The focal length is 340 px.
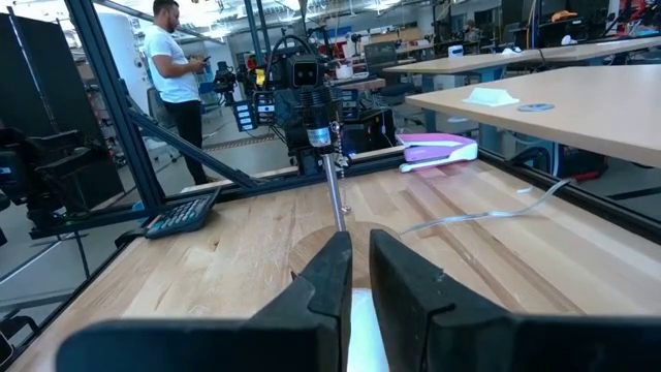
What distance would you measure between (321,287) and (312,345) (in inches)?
1.21

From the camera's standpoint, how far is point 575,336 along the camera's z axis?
34 millimetres

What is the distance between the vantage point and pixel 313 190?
73.3 cm

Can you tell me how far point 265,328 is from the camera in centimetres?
3.4

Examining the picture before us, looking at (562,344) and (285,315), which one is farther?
(285,315)

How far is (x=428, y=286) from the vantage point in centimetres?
6.6

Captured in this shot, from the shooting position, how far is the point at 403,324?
7.6 centimetres

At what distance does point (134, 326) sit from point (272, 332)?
1.4 cm

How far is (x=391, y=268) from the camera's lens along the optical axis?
7.8 cm

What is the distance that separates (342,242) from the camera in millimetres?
93

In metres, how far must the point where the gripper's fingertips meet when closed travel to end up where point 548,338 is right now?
0.076

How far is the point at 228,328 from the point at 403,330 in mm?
54

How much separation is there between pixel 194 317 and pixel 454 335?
40.7 cm

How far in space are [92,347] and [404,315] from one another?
5.9cm

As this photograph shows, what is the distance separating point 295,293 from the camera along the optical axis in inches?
2.52

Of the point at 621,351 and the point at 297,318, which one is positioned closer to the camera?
the point at 621,351

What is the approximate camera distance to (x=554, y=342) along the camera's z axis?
3.4cm

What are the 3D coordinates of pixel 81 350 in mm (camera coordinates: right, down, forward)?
(-26, 18, 35)

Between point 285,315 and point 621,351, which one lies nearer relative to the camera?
point 621,351

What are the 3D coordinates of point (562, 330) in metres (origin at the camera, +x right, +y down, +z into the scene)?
(0.024, 0.015, 0.034)

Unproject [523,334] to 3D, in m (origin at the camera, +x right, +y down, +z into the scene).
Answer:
(0.021, 0.016, 0.036)

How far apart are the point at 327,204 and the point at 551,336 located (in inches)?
23.88

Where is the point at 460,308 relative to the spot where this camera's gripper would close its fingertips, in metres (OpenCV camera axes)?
(0.012, 0.003, -0.052)
